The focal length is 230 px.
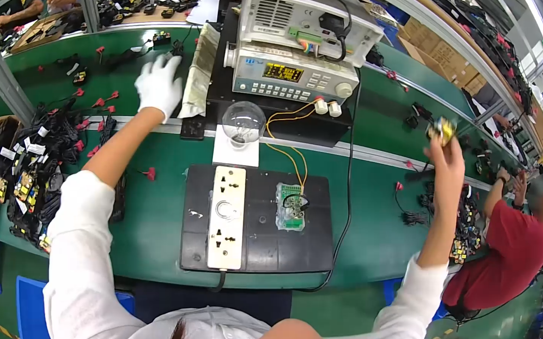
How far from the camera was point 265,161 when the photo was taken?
1.481 feet

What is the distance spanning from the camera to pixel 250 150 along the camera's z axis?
452 millimetres

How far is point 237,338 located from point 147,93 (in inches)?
17.96

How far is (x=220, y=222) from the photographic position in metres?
0.348

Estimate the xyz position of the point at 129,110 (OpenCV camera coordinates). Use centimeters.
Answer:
(-32.4, -14.4, 45.6)

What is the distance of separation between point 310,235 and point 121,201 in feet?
1.206

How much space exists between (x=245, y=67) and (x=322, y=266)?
37.6 centimetres

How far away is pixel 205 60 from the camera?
53.1 cm

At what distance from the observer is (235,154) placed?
1.434ft

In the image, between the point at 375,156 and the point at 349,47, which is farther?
the point at 375,156

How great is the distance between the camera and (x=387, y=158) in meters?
0.597

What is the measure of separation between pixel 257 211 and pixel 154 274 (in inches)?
9.49

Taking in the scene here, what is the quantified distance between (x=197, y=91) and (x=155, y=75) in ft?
0.345

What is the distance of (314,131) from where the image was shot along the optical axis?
0.529m

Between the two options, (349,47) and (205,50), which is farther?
(205,50)

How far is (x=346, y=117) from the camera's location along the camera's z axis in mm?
482

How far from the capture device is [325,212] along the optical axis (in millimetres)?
447

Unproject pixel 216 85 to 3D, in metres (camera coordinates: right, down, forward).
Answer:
(-0.100, -0.159, 0.410)

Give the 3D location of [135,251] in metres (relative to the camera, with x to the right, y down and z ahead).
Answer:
(-0.270, 0.160, 0.384)

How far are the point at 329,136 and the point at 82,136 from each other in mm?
572
